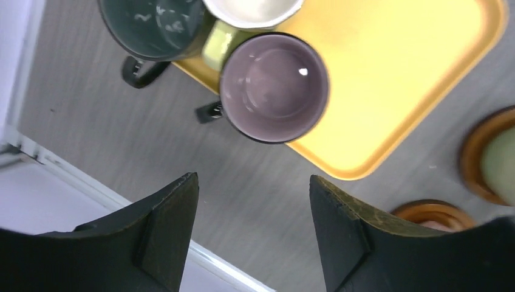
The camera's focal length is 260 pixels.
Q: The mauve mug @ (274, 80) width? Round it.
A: I'd say 9 centimeters.
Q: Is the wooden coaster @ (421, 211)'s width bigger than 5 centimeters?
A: no
